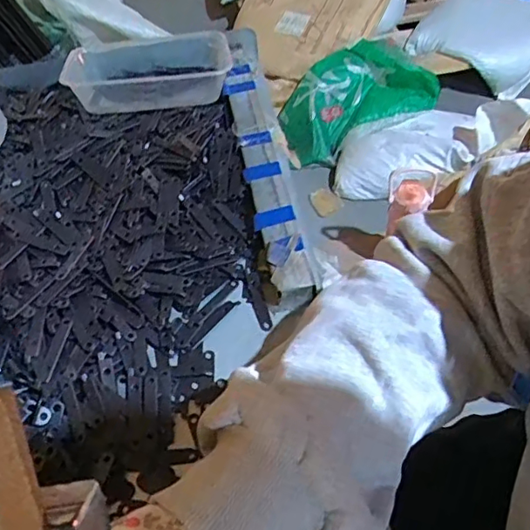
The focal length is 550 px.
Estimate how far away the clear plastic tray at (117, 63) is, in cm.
56.8
